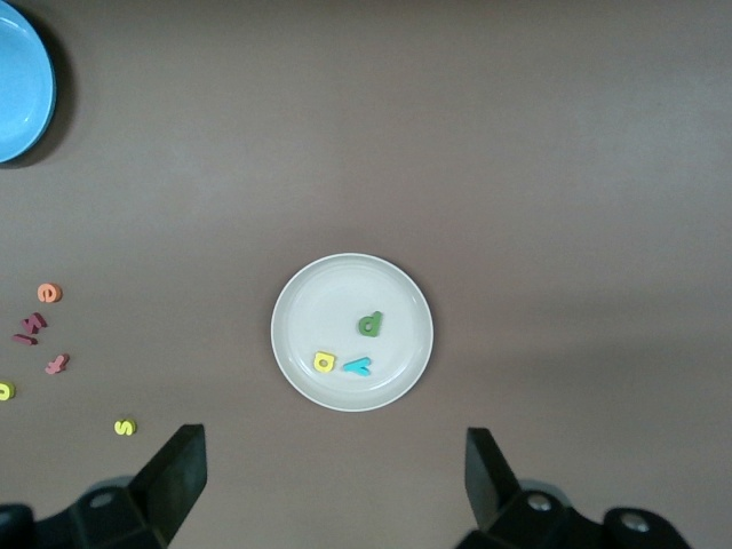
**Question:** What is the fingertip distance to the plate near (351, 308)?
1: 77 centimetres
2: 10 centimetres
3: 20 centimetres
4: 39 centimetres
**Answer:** 4

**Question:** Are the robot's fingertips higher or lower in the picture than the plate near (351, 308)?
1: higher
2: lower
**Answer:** 2

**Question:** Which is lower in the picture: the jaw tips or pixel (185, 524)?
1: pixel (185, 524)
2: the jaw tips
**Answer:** 1

